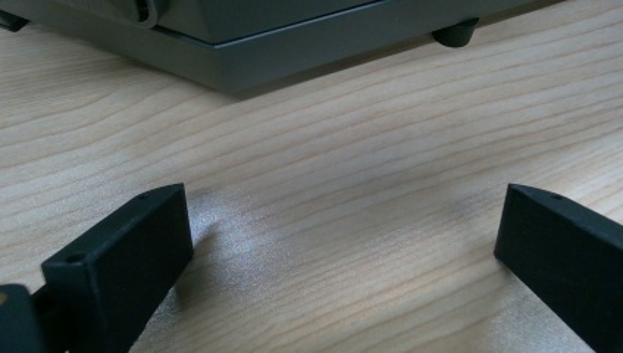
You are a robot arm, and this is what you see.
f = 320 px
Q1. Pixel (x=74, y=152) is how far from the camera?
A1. Approx. 137 mm

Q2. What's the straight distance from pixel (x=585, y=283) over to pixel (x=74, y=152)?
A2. Approx. 179 mm

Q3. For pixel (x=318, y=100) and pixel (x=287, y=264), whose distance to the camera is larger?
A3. Pixel (x=318, y=100)

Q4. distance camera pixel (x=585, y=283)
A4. Approx. 68 mm

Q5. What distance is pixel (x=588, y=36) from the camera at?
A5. Approx. 176 mm

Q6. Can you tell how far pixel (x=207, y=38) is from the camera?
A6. Approx. 111 mm

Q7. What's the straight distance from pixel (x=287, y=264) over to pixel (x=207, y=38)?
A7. Approx. 84 mm

